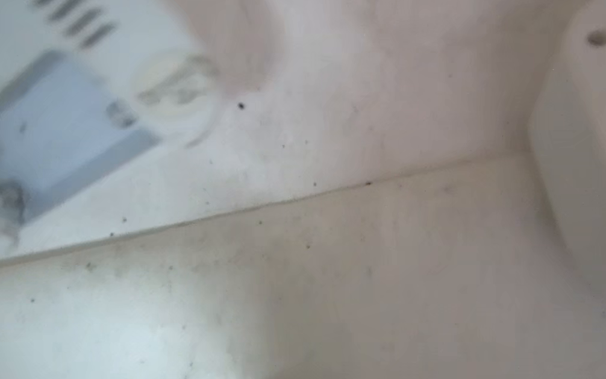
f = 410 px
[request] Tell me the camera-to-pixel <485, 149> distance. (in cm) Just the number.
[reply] 11.2
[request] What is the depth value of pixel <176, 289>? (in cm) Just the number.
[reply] 11.7
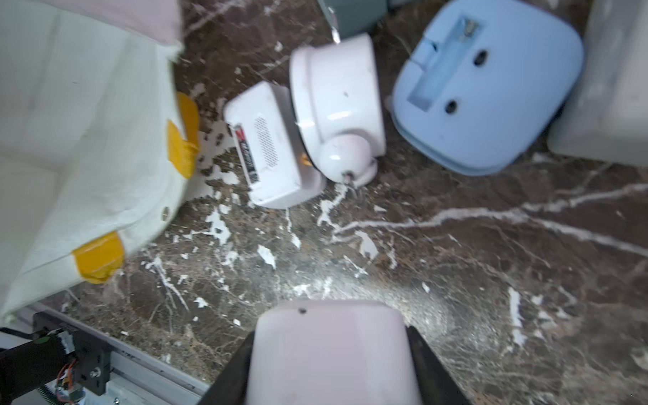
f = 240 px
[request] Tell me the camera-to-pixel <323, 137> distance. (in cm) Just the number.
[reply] 15.2
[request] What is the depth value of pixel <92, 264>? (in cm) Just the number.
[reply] 23.0
